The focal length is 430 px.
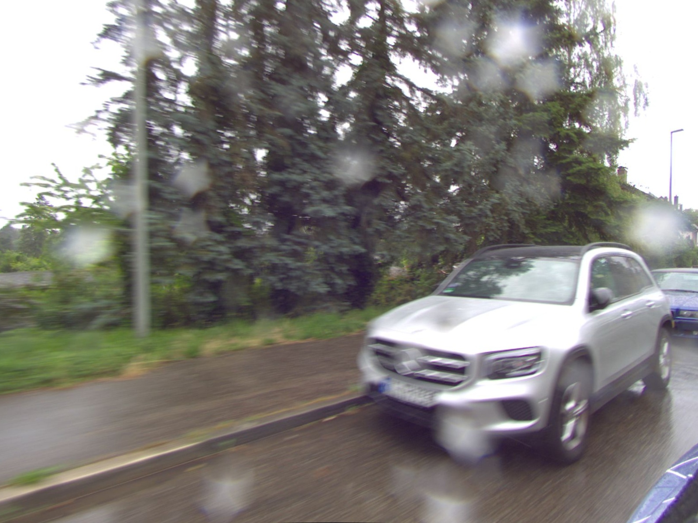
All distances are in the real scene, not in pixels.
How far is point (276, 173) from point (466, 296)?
4950 mm

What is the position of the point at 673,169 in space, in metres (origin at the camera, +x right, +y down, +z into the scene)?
(18.80, -5.12, 25.76)

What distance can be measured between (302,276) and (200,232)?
2055 millimetres

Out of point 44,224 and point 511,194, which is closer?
point 511,194

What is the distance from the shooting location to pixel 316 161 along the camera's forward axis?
8.50 meters

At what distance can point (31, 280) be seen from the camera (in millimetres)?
8732

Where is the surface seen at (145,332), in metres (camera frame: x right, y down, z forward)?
(-3.36, 1.13, 7.07)

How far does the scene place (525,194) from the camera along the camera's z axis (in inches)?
495

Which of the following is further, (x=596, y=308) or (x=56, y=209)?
(x=56, y=209)

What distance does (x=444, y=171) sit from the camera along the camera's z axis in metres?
8.84

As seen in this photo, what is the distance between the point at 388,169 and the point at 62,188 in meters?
12.3

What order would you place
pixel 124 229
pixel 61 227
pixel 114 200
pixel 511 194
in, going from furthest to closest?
pixel 61 227, pixel 511 194, pixel 114 200, pixel 124 229

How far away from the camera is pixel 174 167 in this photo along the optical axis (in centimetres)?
865

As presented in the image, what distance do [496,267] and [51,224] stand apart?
1570 centimetres

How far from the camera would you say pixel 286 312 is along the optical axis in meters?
8.60

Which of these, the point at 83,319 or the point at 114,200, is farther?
the point at 83,319

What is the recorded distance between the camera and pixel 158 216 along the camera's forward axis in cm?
666

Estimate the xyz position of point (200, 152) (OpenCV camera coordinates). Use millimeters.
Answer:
(-2540, -1795, 7305)

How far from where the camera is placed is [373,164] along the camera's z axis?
9.56m

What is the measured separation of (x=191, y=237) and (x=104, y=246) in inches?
62.3

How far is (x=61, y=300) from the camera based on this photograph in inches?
337

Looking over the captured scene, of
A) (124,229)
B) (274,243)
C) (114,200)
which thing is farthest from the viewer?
(274,243)

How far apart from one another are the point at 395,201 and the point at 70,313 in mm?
7403
